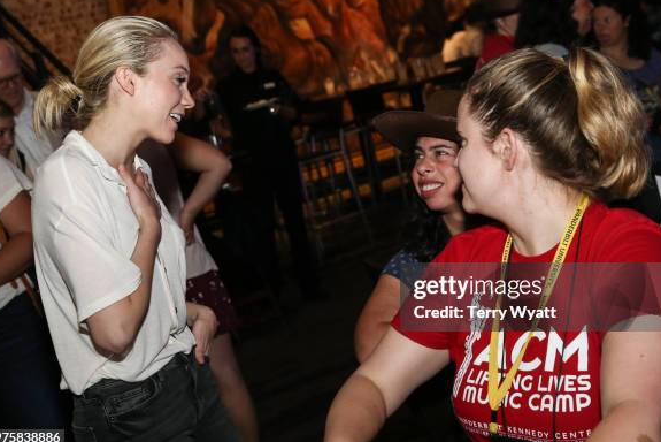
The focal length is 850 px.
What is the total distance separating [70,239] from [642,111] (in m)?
1.12

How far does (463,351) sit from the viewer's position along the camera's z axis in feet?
5.53

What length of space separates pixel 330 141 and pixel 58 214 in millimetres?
8564

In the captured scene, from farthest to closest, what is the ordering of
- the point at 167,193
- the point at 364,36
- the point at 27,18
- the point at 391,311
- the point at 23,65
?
the point at 364,36
the point at 27,18
the point at 23,65
the point at 167,193
the point at 391,311

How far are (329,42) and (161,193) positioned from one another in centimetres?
835

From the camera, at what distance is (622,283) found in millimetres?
1438

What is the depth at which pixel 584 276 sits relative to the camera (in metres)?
1.51

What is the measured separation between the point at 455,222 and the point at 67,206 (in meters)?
1.17

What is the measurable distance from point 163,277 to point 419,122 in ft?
2.73

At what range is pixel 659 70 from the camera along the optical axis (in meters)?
4.39

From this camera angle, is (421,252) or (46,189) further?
(421,252)

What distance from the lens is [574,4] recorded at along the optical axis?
430 cm

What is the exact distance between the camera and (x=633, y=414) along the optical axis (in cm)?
130

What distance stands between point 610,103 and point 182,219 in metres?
1.86

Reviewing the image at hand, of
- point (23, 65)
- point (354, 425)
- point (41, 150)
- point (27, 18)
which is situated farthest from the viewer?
point (27, 18)

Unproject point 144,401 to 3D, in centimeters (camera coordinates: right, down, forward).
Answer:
(-39, 38, 178)

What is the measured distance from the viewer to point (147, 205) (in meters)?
1.78

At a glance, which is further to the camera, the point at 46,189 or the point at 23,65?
the point at 23,65

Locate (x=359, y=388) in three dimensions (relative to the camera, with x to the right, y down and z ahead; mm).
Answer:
(56, 327, 1658)

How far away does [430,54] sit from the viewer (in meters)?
11.9

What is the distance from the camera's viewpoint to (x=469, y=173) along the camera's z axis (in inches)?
63.5

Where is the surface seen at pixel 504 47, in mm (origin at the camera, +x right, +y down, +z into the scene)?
(772, -770, 3760)
